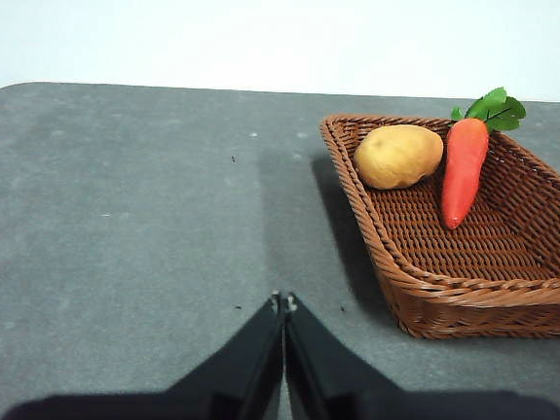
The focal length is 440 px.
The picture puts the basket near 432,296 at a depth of 9.3 in.
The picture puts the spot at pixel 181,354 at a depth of 10.5 in.
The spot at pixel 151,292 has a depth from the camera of 12.2 in.
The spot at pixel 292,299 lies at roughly 4.9 in from the camera.
